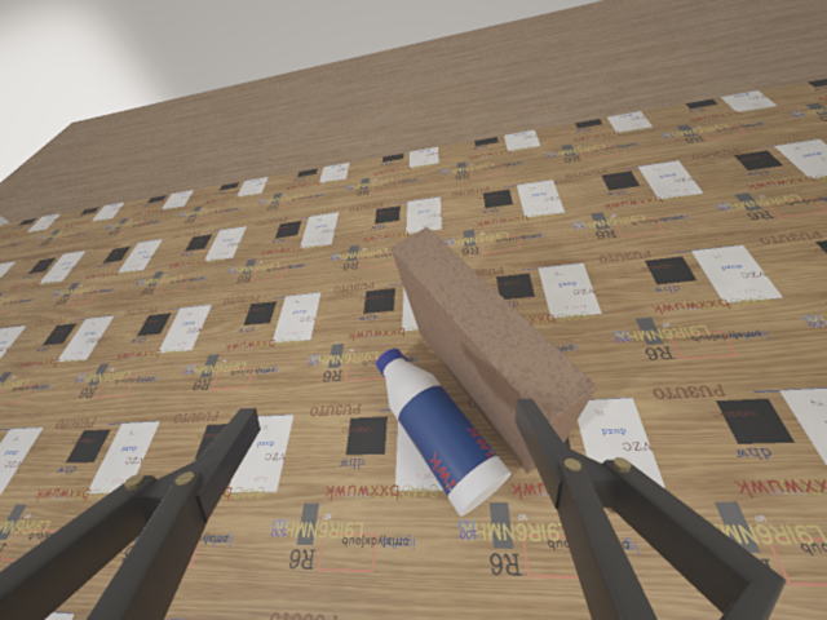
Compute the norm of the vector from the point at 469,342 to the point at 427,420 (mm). 96
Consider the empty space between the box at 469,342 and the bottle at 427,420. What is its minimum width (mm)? 15
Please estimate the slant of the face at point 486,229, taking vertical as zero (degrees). 90
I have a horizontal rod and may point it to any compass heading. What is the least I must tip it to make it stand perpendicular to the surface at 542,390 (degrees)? 90
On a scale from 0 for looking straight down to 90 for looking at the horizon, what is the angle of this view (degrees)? 37
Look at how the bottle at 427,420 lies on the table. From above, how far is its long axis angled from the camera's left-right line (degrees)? 56
